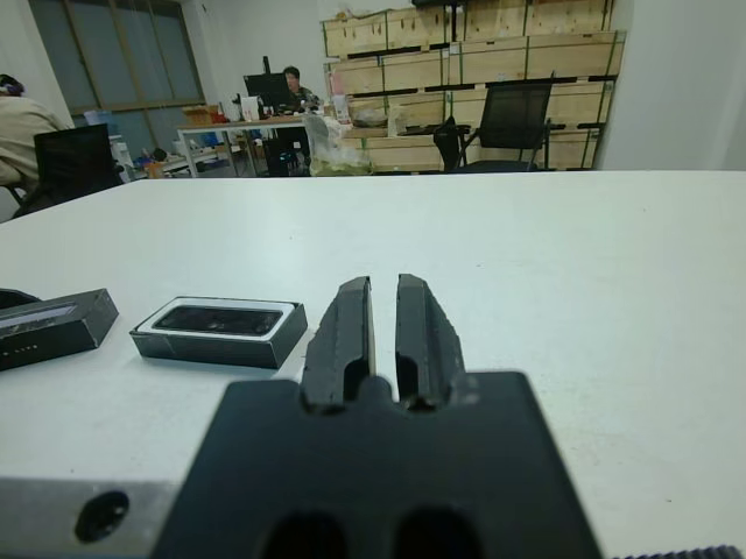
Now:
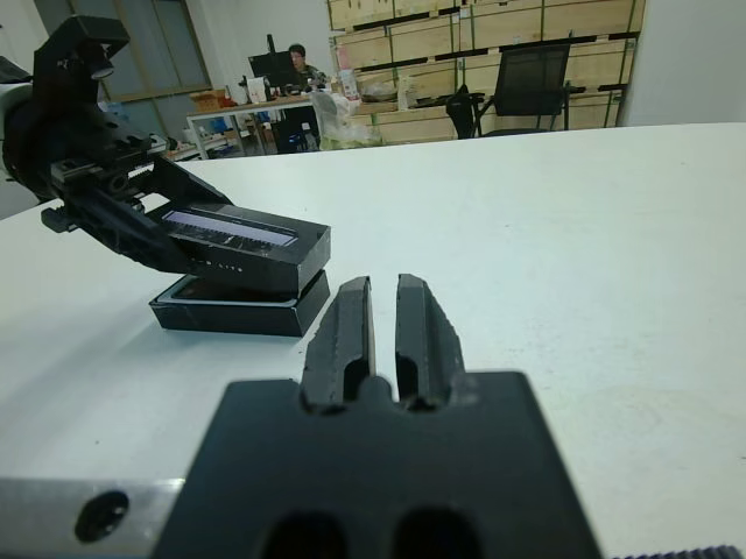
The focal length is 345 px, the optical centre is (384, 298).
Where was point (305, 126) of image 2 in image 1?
[297, 145]
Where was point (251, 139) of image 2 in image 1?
[241, 154]
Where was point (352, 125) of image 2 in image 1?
[343, 147]
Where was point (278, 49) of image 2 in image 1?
[273, 71]
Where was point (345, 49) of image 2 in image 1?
[339, 75]
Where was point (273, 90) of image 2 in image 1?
[266, 109]
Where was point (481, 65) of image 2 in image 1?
[468, 99]
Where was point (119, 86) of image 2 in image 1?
[111, 96]
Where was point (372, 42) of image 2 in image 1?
[365, 71]
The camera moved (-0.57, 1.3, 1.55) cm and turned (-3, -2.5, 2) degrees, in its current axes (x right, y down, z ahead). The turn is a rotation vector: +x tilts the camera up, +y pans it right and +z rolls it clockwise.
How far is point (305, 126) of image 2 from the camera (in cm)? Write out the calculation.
Same point in image 1: (297, 145)
Lens distortion: small
Without the rotation = (297, 145) rotated by (3, 2.5, -2) degrees = (305, 128)
Shift in y = 128 - 126 = 2 px, too small to triangulate
Depth: about 362.1 cm
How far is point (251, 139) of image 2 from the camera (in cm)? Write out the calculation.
Same point in image 1: (241, 154)
Lens distortion: small
Without the rotation = (241, 154) rotated by (3, 2.5, -2) degrees = (250, 140)
Shift in x = 250 - 251 = -1 px, too small to triangulate
Depth: about 399.9 cm
